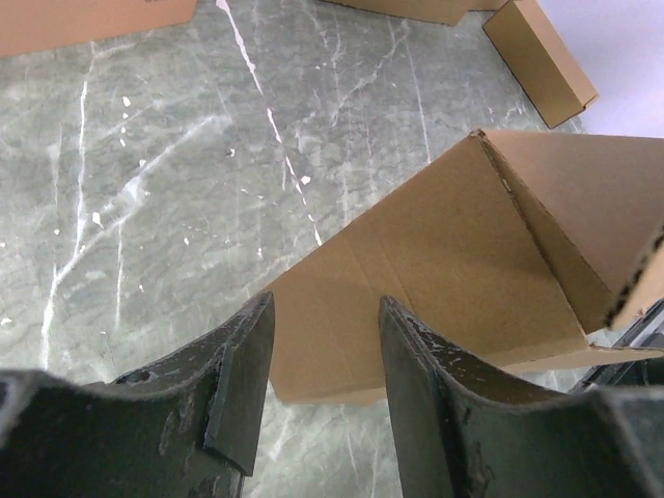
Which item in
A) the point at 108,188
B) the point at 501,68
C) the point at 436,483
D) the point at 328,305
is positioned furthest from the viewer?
the point at 501,68

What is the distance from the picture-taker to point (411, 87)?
429 millimetres

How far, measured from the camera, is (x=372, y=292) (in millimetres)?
160

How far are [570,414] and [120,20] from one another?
12.32 inches

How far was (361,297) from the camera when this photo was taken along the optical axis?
0.165 m

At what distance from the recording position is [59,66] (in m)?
0.237

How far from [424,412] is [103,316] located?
0.185 m

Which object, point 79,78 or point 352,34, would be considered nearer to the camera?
point 79,78

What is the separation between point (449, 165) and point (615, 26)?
750 millimetres

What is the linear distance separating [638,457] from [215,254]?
23.8 cm

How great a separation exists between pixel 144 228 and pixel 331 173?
15.0 centimetres

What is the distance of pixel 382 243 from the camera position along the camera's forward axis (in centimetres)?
15.3

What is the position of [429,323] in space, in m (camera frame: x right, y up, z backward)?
(0.034, -0.025, -0.142)

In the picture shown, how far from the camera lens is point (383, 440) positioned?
0.877ft

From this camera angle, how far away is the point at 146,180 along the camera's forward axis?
24.2cm

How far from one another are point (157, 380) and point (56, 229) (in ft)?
0.588

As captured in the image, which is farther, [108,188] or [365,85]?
[365,85]

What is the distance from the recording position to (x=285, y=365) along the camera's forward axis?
21.8 cm

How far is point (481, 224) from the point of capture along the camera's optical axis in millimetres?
124

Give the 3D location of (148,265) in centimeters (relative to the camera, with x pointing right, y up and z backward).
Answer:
(-10.2, -0.7, -22.6)

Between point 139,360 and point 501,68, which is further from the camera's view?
point 501,68

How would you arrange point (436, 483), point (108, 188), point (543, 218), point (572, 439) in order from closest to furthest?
1. point (572, 439)
2. point (436, 483)
3. point (543, 218)
4. point (108, 188)

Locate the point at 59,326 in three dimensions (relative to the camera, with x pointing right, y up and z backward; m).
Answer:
(-0.131, -0.036, -0.194)
